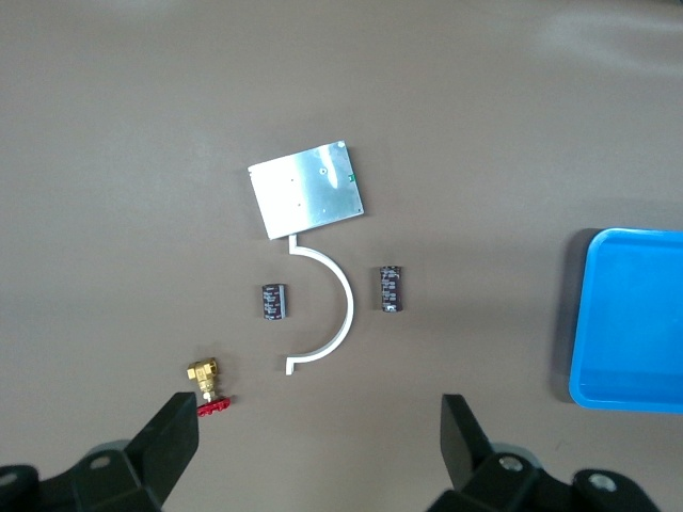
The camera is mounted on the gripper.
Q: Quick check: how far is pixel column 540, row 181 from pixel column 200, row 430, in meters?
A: 0.616 meters.
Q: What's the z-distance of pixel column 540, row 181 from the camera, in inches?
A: 23.1 inches.
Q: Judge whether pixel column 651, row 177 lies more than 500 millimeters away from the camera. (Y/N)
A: Y.
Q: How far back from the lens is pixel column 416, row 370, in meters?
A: 0.613 meters.
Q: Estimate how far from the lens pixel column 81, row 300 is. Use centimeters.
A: 58.7 centimeters.
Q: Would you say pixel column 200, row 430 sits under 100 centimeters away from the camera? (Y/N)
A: Y.
